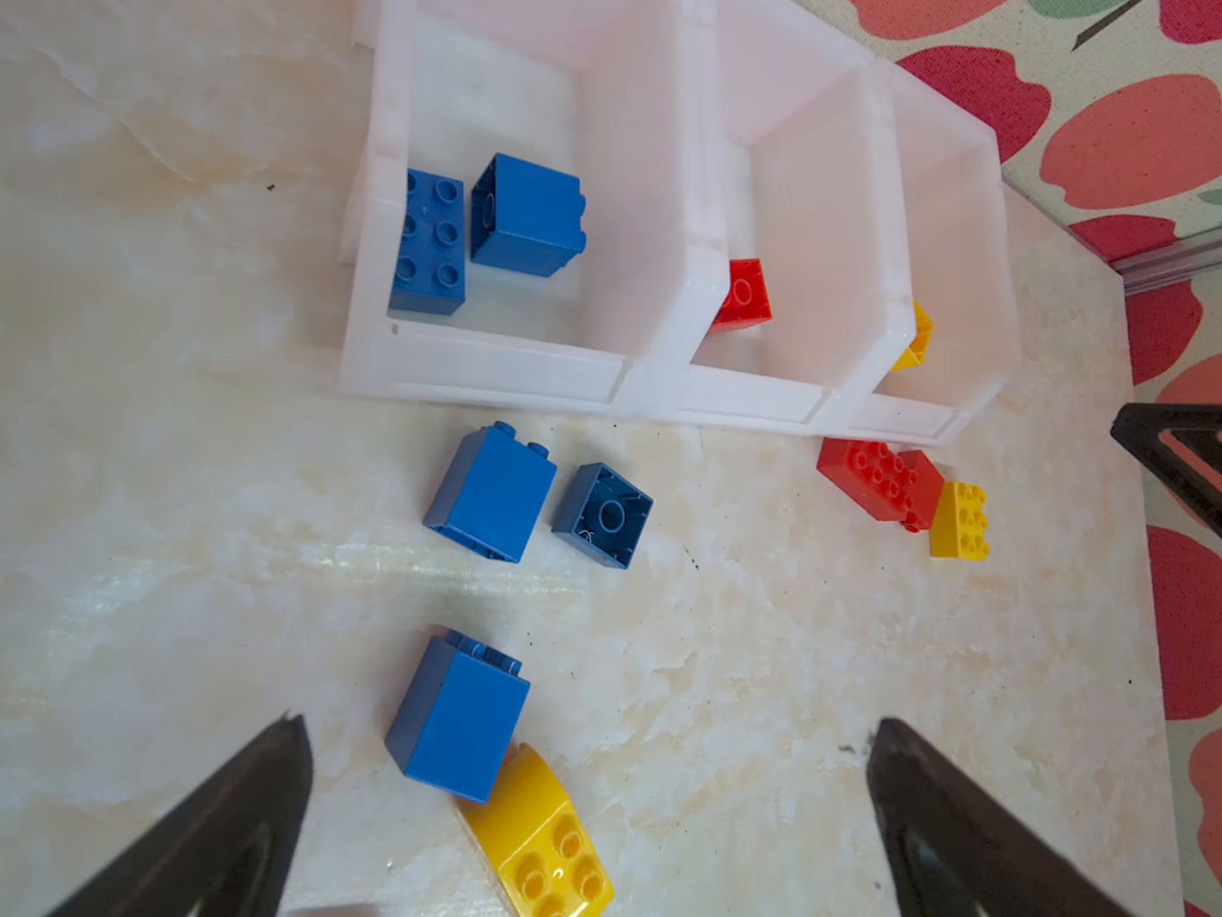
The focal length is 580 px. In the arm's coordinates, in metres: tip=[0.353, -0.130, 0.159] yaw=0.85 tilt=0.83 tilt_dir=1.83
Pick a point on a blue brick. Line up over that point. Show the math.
Blue brick: pixel (499, 479)
Where the gripper would land: (392, 629)
Offset right in the image: about 0.028 m
Offset up in the image: about 0.051 m
Image right, in the arm's axes = (cos(yaw), sin(yaw)) = (cos(0.85), sin(0.85)) = (0.660, 0.751)
Image up, in the arm's axes = (-sin(yaw), cos(yaw)) = (-0.751, 0.660)
Move = offset right * image right + offset up * image up = 0.028 * (0.660, 0.751) + 0.051 * (-0.751, 0.660) = (-0.020, 0.055) m
Goal = tip + move = (0.353, -0.130) + (-0.020, 0.055) = (0.333, -0.075) m
Length of the move = sqrt((-0.020)^2 + 0.055^2) = 0.059 m
Already lined up (within 0.02 m)? 0.059 >= 0.02, so no
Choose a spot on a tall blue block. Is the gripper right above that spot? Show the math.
Tall blue block: pixel (430, 270)
Where the gripper would land: (392, 629)
Offset right in the image: about 0.002 m
Offset up in the image: about 0.125 m
Image right, in the arm's axes = (cos(yaw), sin(yaw)) = (cos(0.85), sin(0.85)) = (0.660, 0.751)
Image up, in the arm's axes = (-sin(yaw), cos(yaw)) = (-0.751, 0.660)
Move = offset right * image right + offset up * image up = 0.002 * (0.660, 0.751) + 0.125 * (-0.751, 0.660) = (-0.093, 0.084) m
Goal = tip + move = (0.353, -0.130) + (-0.093, 0.084) = (0.260, -0.046) m
Length of the move = sqrt((-0.093)^2 + 0.084^2) = 0.125 m
Lined up (within 0.02 m)? 0.125 >= 0.02, so no
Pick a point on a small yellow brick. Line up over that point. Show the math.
Small yellow brick: pixel (958, 522)
Where the gripper would land: (392, 629)
Offset right in the image: about 0.349 m
Offset up in the image: about 0.040 m
Image right, in the arm's axes = (cos(yaw), sin(yaw)) = (cos(0.85), sin(0.85)) = (0.660, 0.751)
Image up, in the arm's axes = (-sin(yaw), cos(yaw)) = (-0.751, 0.660)
Move = offset right * image right + offset up * image up = 0.349 * (0.660, 0.751) + 0.040 * (-0.751, 0.660) = (0.200, 0.288) m
Goal = tip + move = (0.353, -0.130) + (0.200, 0.288) = (0.553, 0.158) m
Length of the move = sqrt(0.200^2 + 0.288^2) = 0.351 m
Already lined up (within 0.02 m)? 0.351 >= 0.02, so no
